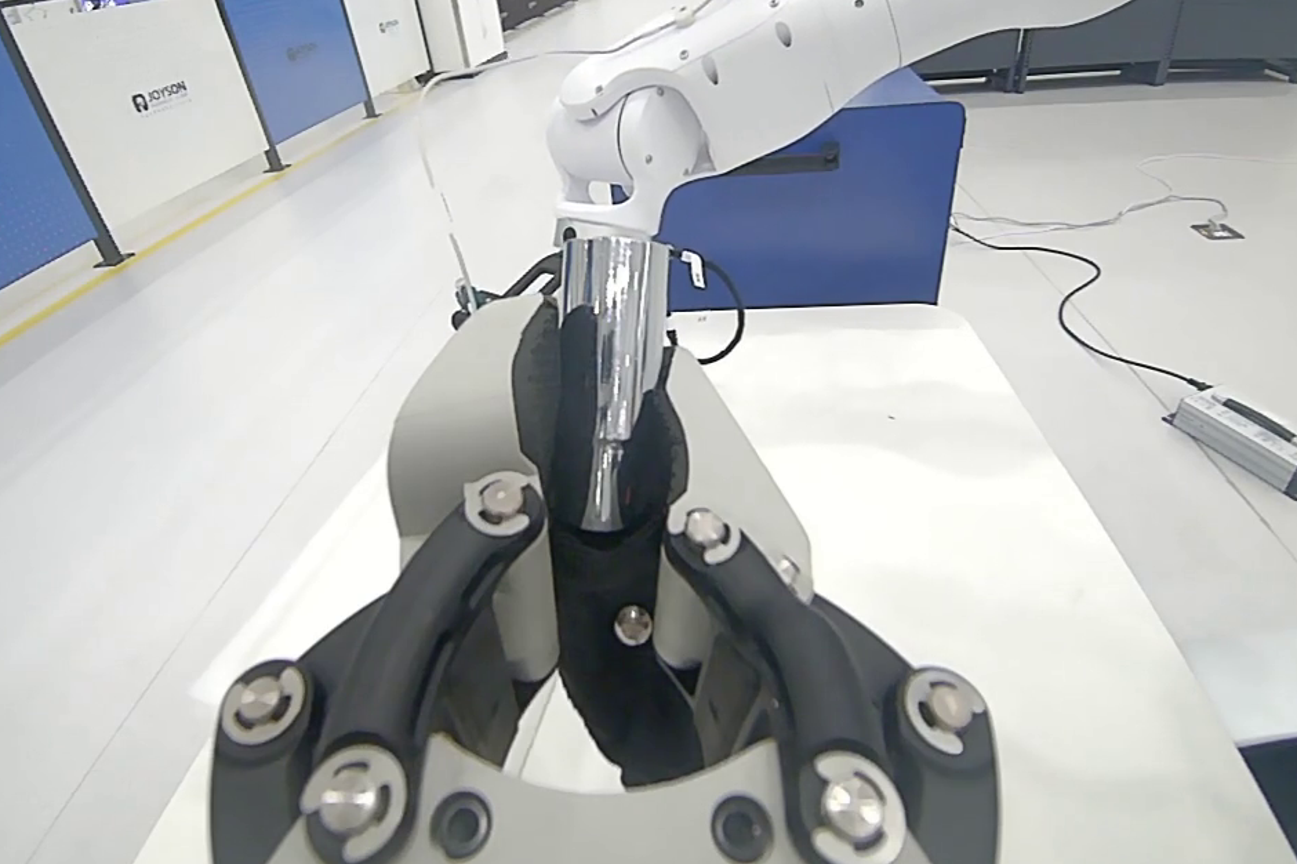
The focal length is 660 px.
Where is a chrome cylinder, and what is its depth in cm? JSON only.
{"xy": [617, 276], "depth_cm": 12.8}
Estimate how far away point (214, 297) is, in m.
2.64
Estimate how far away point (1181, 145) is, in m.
2.85
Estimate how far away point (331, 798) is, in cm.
6.0
